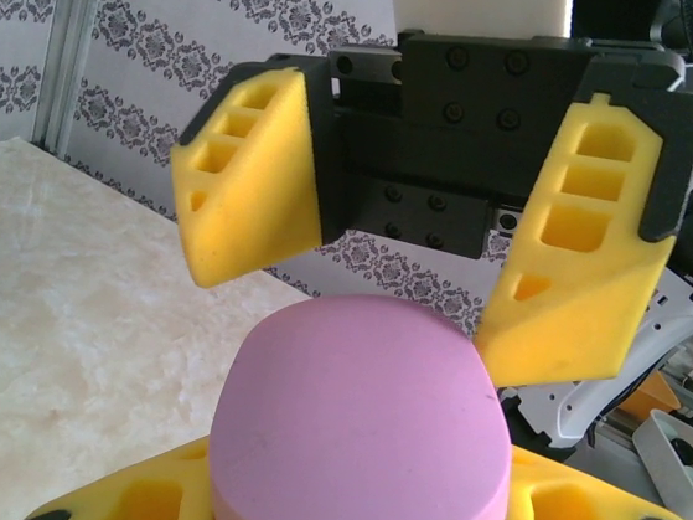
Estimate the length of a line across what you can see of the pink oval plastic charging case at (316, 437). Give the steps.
Real size ≈ 3.8 cm
Edges: (211, 437), (508, 437)
Size in pixels = 508 − 211 = 297 px
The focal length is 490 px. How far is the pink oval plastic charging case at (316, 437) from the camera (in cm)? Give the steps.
Depth = focal length × real size / size in pixels = 490 × 3.8 / 297 = 6.3 cm
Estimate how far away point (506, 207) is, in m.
0.156
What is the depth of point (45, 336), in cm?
47.5
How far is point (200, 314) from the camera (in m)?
0.611
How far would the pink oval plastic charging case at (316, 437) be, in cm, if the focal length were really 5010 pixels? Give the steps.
Depth = focal length × real size / size in pixels = 5010 × 3.8 / 297 = 64.1 cm
